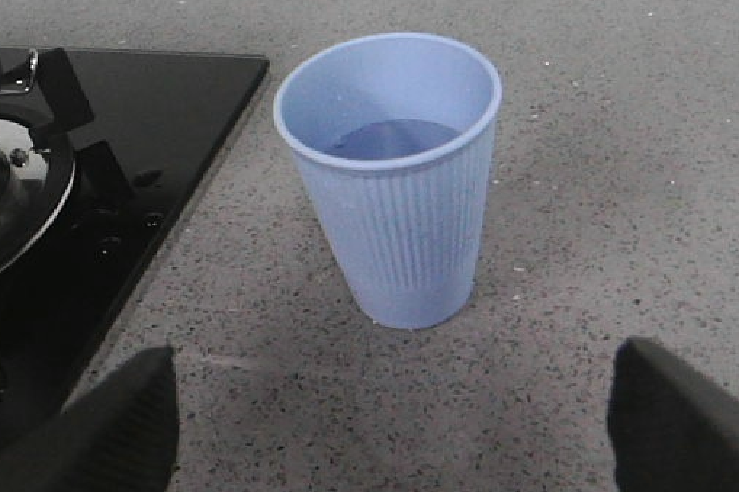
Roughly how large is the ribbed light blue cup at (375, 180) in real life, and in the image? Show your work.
Physical size ≈ 11.4 cm
Edges: (357, 302), (398, 34)
Size in the image = √((398 - 357)² + (302 - 34)²) = 271 px
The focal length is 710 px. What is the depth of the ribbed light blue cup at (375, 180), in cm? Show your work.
Distance from the camera = focal length · physical size / size in the image = 710 · 11.4 / 271 = 29.9 cm
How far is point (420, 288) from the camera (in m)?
0.283
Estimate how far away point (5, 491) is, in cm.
7.0
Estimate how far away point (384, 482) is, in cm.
26.4
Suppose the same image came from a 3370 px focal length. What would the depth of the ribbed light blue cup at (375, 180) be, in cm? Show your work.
Distance from the camera = focal length · physical size / size in the image = 3370 · 11.4 / 271 = 141.8 cm
